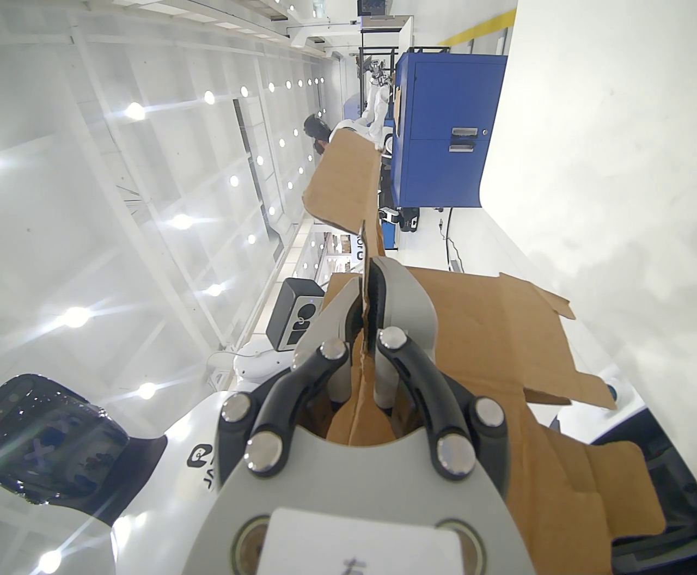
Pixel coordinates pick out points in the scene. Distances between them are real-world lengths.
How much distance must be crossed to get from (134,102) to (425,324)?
503.0 centimetres

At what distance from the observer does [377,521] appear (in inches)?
1.88

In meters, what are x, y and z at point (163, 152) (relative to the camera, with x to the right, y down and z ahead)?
(-2.928, -1.830, 3.659)

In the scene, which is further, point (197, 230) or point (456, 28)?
point (197, 230)

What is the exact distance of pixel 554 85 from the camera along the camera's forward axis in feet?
1.226

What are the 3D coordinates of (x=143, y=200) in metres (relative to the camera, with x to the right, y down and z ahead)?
(-2.958, -1.025, 3.351)

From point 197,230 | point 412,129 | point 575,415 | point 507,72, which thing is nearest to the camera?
point 507,72

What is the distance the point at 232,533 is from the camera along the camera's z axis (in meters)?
0.045

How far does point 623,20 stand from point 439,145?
99.4 cm

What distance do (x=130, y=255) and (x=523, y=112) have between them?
420.6 cm

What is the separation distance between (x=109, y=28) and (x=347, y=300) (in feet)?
17.393

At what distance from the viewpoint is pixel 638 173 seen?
253mm

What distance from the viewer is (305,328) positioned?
243 mm

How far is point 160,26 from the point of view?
3.519 metres

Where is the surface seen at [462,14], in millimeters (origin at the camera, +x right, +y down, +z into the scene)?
(1017, -2650, 2503)

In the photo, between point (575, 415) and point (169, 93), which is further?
point (169, 93)

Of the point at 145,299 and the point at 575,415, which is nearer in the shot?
the point at 575,415

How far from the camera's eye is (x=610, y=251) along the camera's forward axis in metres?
0.285

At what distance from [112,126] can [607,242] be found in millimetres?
4698

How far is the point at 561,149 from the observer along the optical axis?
36.4 cm

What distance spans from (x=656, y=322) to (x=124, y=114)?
4.951 meters

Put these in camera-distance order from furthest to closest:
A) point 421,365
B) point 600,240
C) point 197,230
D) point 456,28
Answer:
1. point 197,230
2. point 456,28
3. point 600,240
4. point 421,365

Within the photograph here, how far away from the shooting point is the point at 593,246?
0.310 meters
